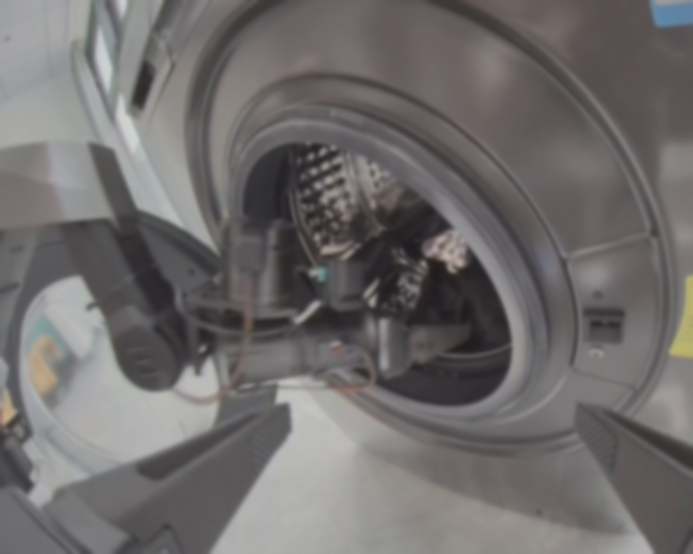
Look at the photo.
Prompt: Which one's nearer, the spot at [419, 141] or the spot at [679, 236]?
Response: The spot at [679, 236].

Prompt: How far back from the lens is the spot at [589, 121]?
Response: 77 mm.

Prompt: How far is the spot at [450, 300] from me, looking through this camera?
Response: 396 mm.

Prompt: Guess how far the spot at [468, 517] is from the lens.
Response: 432 mm.

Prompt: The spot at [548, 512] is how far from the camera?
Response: 321 mm.

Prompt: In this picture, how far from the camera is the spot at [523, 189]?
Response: 116 mm.

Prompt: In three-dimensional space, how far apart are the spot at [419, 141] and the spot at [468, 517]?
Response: 596 mm.

